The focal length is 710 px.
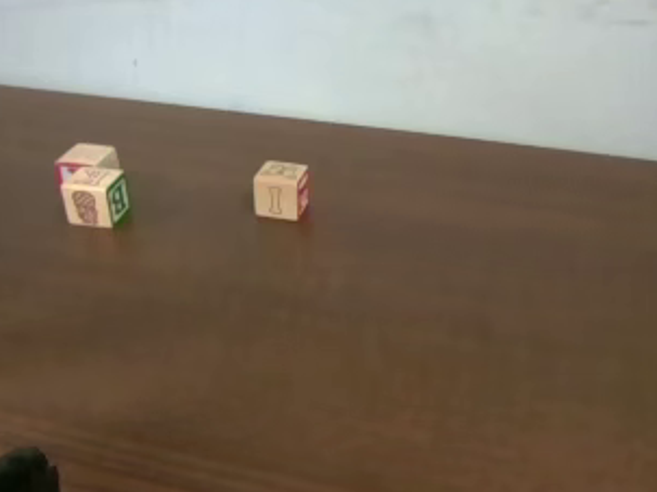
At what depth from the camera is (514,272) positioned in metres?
0.441

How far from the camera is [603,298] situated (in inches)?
16.39

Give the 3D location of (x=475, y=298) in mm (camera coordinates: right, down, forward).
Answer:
(90, 31, 419)

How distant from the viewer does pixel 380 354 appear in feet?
1.234

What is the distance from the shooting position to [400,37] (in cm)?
59.1

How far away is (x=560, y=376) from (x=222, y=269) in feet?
0.692

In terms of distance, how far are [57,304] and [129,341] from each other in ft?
0.189

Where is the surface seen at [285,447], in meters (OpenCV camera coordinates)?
(-0.019, 0.091, 0.324)

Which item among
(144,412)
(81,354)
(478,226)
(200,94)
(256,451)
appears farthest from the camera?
(200,94)

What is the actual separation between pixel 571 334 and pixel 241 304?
0.621ft

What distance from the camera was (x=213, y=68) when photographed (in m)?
0.649

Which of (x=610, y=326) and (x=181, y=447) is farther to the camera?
(x=610, y=326)

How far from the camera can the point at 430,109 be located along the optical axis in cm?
61.8

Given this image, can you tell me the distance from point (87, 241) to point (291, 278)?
139 millimetres

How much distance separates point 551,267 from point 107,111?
0.426 meters

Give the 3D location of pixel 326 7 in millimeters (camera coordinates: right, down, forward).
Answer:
(0, -202, 593)

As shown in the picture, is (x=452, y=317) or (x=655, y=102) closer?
(x=452, y=317)

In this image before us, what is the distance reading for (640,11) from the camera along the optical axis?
1.744 ft

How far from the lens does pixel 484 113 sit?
1.990 feet

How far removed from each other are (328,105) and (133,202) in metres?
0.211

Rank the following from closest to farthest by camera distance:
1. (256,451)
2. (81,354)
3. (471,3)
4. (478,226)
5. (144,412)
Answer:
(256,451), (144,412), (81,354), (478,226), (471,3)

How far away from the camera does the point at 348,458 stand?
0.318m

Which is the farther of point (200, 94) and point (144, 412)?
point (200, 94)
